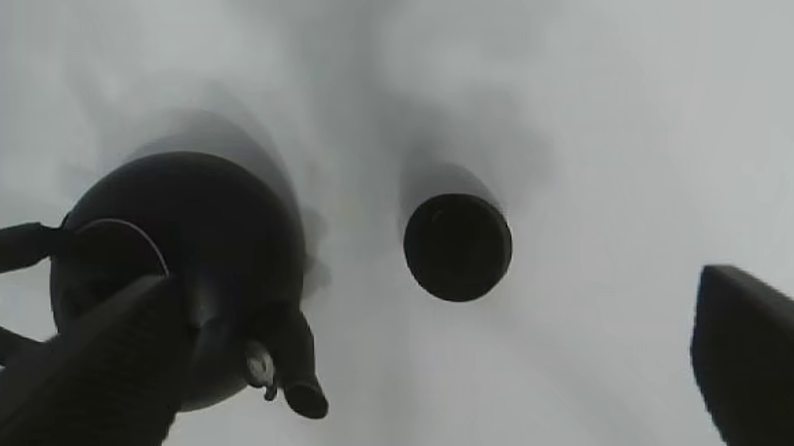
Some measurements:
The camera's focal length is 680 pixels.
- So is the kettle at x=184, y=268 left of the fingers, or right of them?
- Relative to the gripper, the kettle at x=184, y=268 is on the left.
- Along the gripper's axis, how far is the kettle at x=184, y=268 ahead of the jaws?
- The forward distance from the fingertips along the gripper's axis to the kettle at x=184, y=268 is 0.159 metres.
